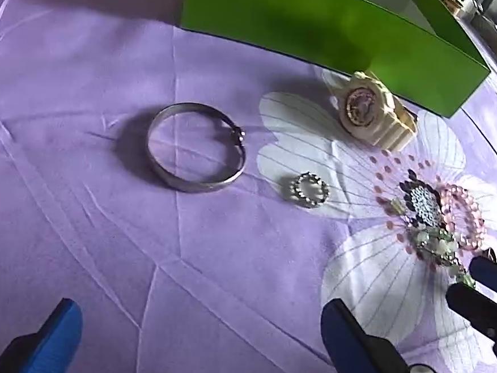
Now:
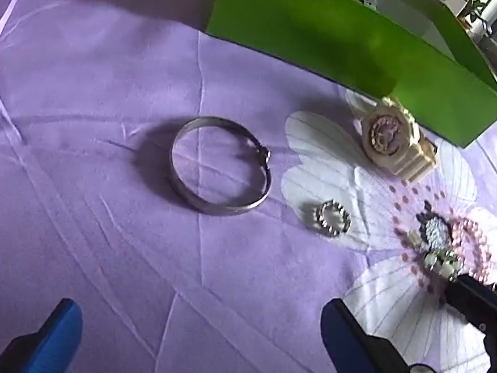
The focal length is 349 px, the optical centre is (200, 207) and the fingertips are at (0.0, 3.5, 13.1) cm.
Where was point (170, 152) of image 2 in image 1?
[146, 138]
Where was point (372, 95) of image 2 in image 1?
[347, 72]
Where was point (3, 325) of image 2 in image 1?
out of view
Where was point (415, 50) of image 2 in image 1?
[391, 26]
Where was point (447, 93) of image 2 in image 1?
[428, 66]
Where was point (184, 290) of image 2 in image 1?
[164, 263]
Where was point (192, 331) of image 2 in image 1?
[173, 302]
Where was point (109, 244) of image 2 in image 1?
[93, 226]
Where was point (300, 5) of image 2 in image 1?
out of view
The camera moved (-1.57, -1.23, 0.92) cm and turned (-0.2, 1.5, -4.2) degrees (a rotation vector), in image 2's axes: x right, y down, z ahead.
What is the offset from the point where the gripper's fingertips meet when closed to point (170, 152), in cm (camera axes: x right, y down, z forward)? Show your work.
Match in image 1: (146, 138)
Lens distortion: small
Without the rotation = (146, 138) rotated by (0.2, -1.5, 4.2) degrees = (142, 132)
Shift in x = 142 - 170 = -28 px
Pixels from centre = 142 - 200 = -58 px
Depth = (focal length * move right - pixels from centre * move ahead) / shift = (349 * (-1.57) - (-58) * 0.92) / (-28) = (-547.93 - (-53.36)) / (-28) = -494.57 / (-28) = 17.7 cm
Right of the camera = (x - centre x) * depth / focal length = (170 - 200) * 17.7 / 349 = -1.5 cm
Down from the camera = (y - centre y) * depth / focal length = (152 - 207) * 17.7 / 349 = -2.8 cm
From the fingertips = (right, down, depth) - fingertips = (-1.5, -2.8, 17.7) - (0.0, 3.5, 13.1) = (-1.5, -6.3, 4.6) cm
Between the fingers? no
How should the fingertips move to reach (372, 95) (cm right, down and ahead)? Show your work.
Match in image 1: (347, 72)
Lens distortion: too large to triangulate
Depth by eye: about 25.7 cm
Right of the camera: about 14.4 cm
Down from the camera: about -9.4 cm
From the fingertips = (right, down, depth) - fingertips = (14.4, -9.4, 25.7) - (0.0, 3.5, 13.1) = (14.4, -12.9, 12.6) cm
Between the fingers? no
